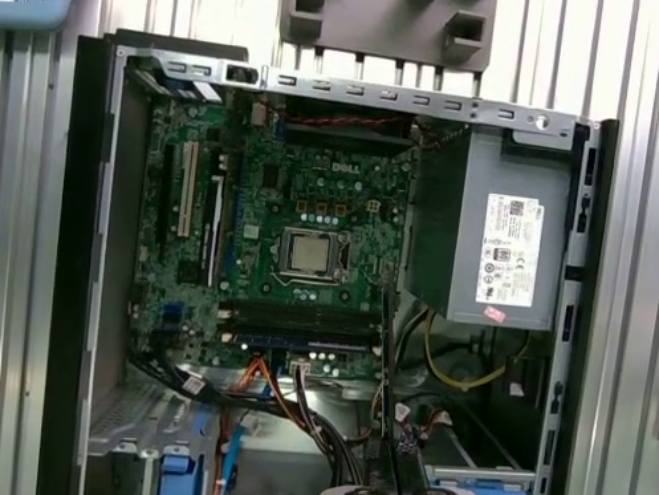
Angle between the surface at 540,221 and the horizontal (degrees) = 2°
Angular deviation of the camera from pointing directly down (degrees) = 6°
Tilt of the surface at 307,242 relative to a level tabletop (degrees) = 0°
